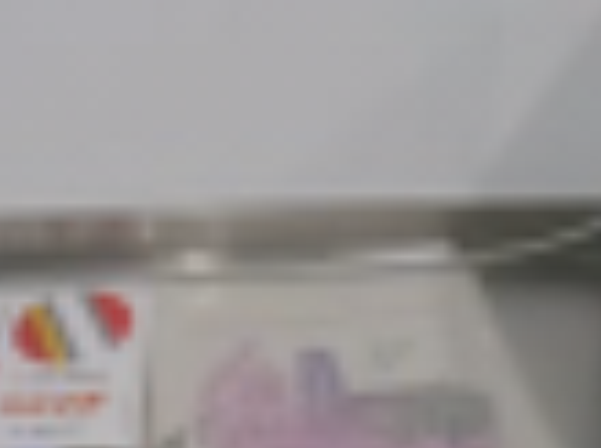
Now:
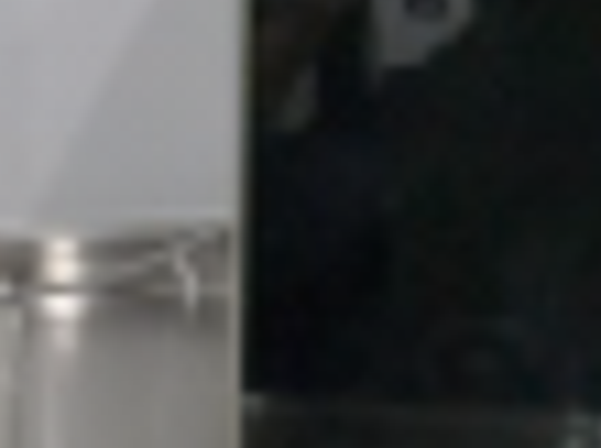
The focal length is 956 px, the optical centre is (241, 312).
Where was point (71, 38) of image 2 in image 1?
[540, 23]
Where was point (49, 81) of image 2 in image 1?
[514, 61]
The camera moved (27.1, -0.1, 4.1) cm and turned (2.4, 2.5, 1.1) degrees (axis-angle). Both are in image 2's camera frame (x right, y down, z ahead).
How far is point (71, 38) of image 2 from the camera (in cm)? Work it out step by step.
Same point in image 1: (540, 23)
Lens distortion: too large to triangulate
Estimated depth ≈ 56.0 cm
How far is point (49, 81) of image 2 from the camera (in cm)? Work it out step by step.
Same point in image 1: (514, 61)
Lens distortion: too large to triangulate
Estimated depth ≈ 57.3 cm
